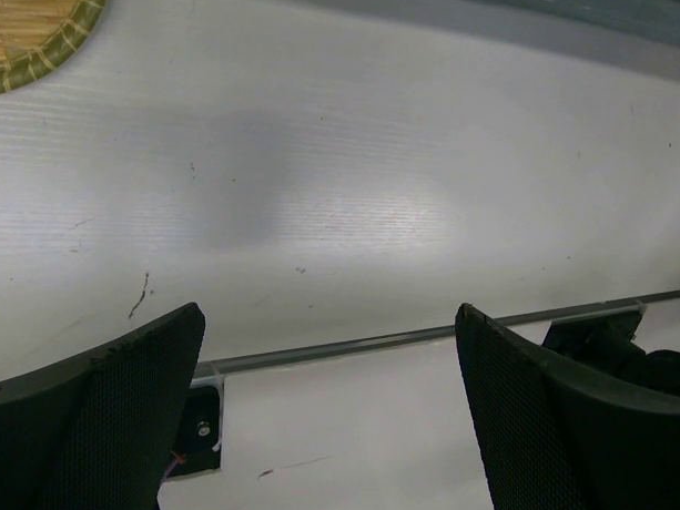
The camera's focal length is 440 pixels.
Where along the depth axis is the spot at pixel (231, 82), counting from the camera?
276 millimetres.
Where along the depth axis is the spot at pixel (653, 95), counting from the camera?
441 millimetres.
Where along the depth axis is the spot at pixel (74, 186), counting from the camera?
268 millimetres.
Where along the depth axis is the spot at pixel (80, 401), counting from the camera?
80 millimetres.
Where along the depth axis is the spot at pixel (574, 317), counting from the camera?
558 millimetres.
